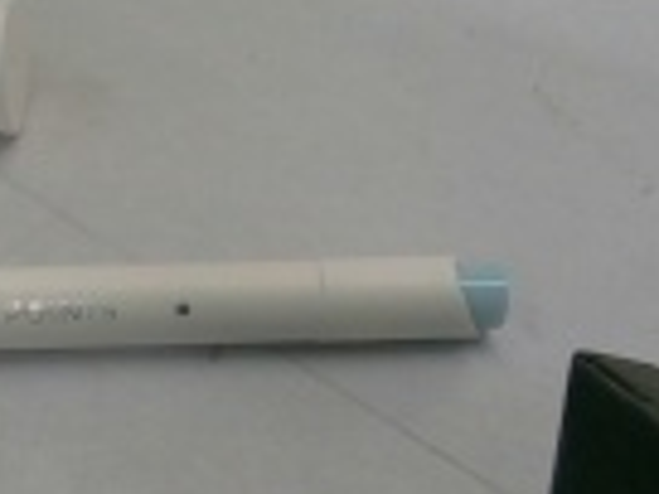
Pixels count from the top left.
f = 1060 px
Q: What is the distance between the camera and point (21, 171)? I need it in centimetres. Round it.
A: The depth is 19 centimetres.
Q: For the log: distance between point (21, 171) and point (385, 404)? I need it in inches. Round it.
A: Straight line: 3 inches.
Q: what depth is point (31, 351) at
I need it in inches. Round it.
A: Somewhere near 6 inches.
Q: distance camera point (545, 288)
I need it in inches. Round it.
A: The depth is 7 inches.
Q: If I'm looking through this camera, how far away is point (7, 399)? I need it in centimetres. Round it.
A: Approximately 15 centimetres.
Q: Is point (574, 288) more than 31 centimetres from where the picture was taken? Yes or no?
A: no
